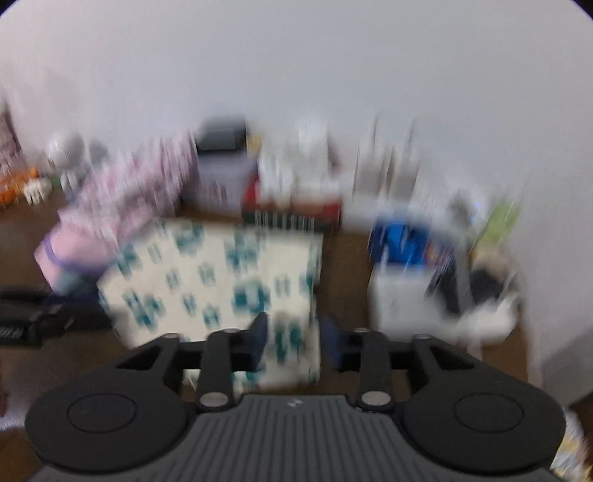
Along the viewing direction, how far away is point (374, 350) (mm)?
82 mm
Tell me if the floral cloth seen at (208, 274) is farther away than point (185, 75). True or false?
false
Which of point (148, 278) and point (185, 160) is the camera farther from?
point (185, 160)
I'd like to know how much farther point (149, 194) is than point (99, 355) from where the camera is. I need it in mm.
100 mm
What's the 3D distance point (149, 194) to the floral cloth seen at (208, 274) (mm)?
175 mm
Is it more than 100 mm from the camera to point (536, 278)? True or false?
true
If you measured straight from point (185, 75) to point (99, 355) with a ruler, what would you get (mm)?
354 mm
